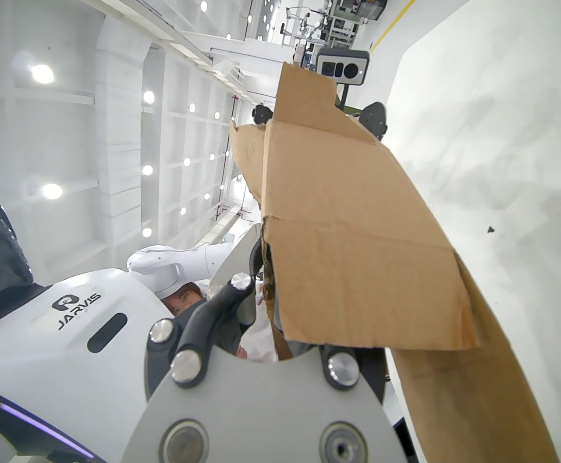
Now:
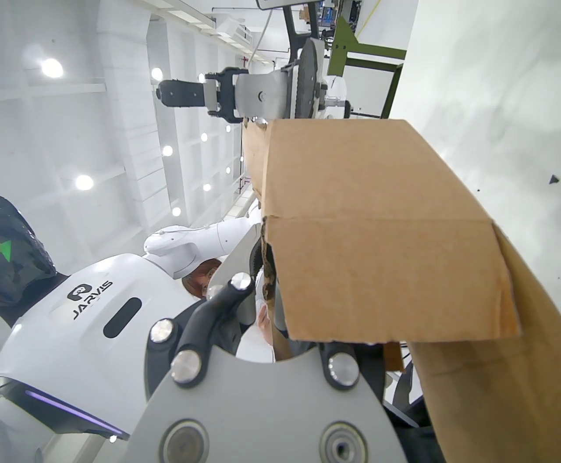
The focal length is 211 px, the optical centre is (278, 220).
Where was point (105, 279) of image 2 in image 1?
[93, 292]
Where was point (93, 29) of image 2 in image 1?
[92, 45]
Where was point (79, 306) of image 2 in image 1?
[65, 316]
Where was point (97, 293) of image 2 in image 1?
[84, 304]
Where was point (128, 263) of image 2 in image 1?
[113, 278]
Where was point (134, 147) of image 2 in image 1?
[113, 163]
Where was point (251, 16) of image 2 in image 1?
[246, 61]
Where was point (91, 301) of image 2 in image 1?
[78, 313]
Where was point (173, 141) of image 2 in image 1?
[154, 161]
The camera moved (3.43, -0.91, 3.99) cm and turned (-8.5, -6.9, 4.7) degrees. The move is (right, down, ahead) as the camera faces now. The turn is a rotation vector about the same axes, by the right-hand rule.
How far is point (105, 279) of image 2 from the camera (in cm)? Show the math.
Same point in image 1: (93, 292)
Lens distortion: too large to triangulate
Estimated depth ≈ 32.7 cm
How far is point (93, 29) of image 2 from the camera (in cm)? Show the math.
Same point in image 1: (92, 45)
Lens distortion: too large to triangulate
Estimated depth ≈ 282.2 cm
